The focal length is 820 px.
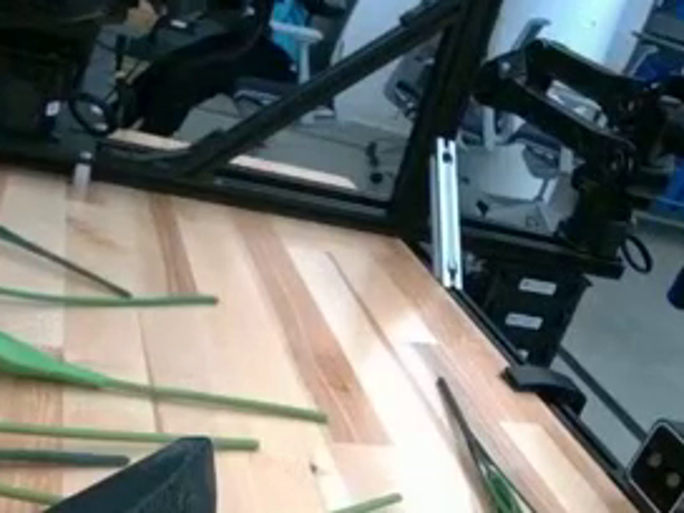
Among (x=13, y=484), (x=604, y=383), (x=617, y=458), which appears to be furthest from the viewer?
(x=604, y=383)

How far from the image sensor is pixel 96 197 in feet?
2.262

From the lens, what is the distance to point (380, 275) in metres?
0.715

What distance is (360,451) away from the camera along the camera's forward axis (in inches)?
17.35

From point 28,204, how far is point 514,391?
1.259 feet

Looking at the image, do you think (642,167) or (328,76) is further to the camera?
(642,167)

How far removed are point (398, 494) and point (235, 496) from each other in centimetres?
8.5

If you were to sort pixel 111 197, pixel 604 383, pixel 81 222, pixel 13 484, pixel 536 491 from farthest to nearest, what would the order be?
pixel 604 383
pixel 111 197
pixel 81 222
pixel 536 491
pixel 13 484

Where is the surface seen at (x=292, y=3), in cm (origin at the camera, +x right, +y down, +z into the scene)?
(-12.0, -64.4, 217.3)

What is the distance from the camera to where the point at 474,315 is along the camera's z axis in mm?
690

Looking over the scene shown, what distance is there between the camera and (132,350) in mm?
472

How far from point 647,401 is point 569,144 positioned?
219.2cm

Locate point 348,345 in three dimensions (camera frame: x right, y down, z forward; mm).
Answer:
(5, 62, 562)

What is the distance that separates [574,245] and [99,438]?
26.45 inches

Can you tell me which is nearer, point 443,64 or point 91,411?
point 91,411

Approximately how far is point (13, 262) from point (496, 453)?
0.326 metres

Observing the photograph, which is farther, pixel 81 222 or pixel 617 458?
pixel 81 222

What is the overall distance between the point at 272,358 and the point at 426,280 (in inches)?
10.03

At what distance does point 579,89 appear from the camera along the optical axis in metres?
0.904

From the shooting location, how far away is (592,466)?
0.497 meters

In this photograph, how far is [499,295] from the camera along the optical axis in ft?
2.896

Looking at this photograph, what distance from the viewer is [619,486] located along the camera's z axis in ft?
1.570

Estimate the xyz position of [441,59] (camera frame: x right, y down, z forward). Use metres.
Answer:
(0.094, -0.182, 0.770)
